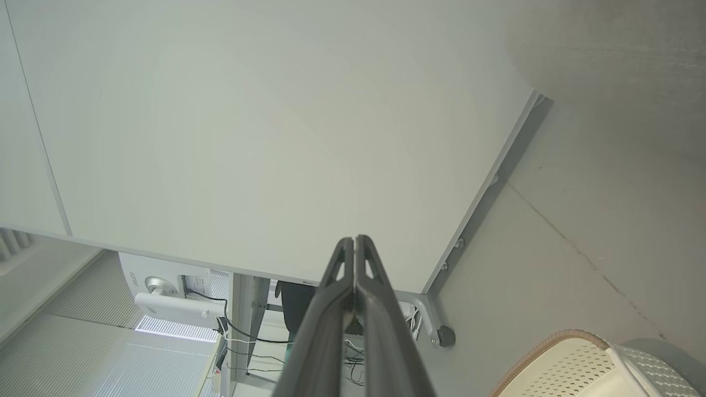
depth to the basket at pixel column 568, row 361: 363mm.
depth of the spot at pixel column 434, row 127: 660mm.
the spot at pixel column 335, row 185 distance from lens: 721mm.
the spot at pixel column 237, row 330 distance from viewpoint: 1102mm.
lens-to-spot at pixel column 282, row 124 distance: 635mm.
